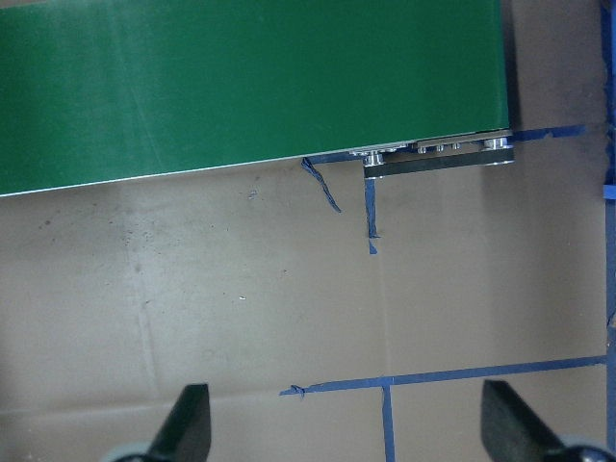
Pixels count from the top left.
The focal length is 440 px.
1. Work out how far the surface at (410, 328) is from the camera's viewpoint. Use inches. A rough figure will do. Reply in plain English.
The depth of the surface at (410, 328) is 18 inches.
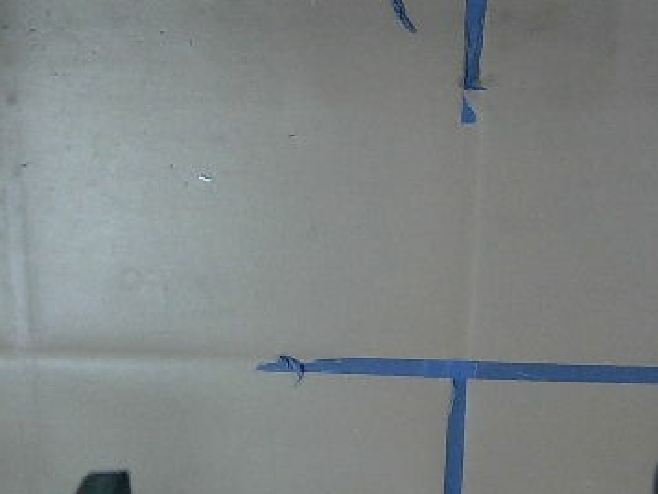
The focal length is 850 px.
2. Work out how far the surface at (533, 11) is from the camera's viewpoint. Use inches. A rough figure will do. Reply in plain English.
The depth of the surface at (533, 11) is 16 inches.
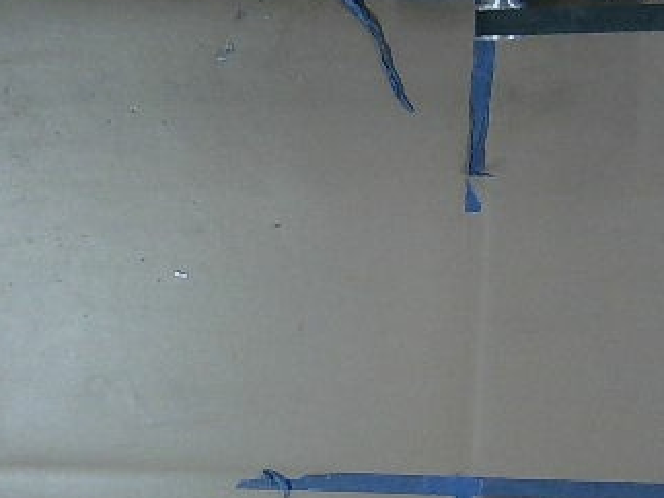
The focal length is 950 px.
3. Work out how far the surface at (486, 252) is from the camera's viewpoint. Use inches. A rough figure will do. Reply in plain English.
The depth of the surface at (486, 252) is 18 inches.
